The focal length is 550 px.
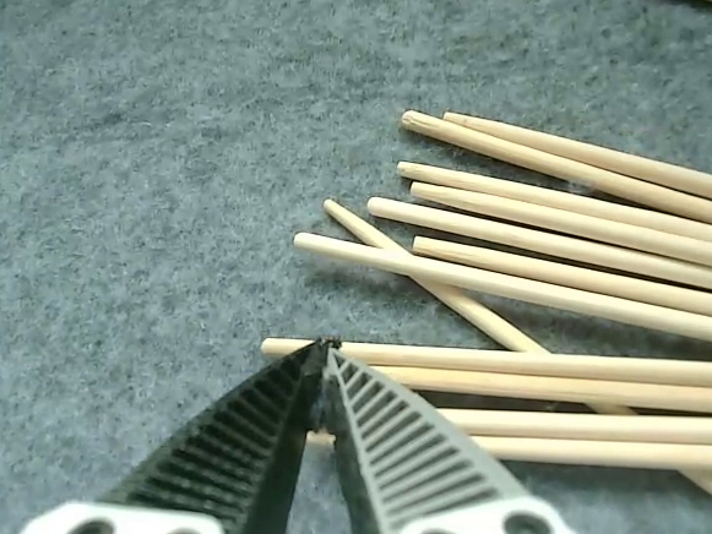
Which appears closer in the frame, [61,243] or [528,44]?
[528,44]

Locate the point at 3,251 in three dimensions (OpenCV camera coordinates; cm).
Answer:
(-12.8, -0.6, 19.9)

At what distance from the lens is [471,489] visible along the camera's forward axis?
83 mm

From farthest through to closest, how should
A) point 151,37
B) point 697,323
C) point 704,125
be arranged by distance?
1. point 151,37
2. point 704,125
3. point 697,323

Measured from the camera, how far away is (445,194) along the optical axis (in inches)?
6.11

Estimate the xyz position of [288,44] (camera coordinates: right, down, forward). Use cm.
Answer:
(-2.4, -7.8, 19.4)

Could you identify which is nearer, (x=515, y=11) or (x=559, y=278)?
(x=559, y=278)

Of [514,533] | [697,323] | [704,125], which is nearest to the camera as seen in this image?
[514,533]

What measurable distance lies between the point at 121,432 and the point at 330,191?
9.8 cm

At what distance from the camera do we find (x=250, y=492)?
0.083 m

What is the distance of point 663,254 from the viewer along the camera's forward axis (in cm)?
14.0

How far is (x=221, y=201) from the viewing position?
182 millimetres

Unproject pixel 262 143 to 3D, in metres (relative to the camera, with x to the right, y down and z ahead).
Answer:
(-0.031, -0.041, 0.185)

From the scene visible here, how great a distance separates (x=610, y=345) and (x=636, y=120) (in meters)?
0.064

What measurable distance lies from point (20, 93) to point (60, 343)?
109 mm

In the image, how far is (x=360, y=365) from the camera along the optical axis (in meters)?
0.122

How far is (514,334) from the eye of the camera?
14.4 centimetres

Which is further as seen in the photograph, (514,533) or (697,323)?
(697,323)

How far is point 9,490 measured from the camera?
0.172 meters

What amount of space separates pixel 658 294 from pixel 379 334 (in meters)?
0.071

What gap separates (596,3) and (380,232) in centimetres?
9.5

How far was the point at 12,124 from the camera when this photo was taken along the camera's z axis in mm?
216

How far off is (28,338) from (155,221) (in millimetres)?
58
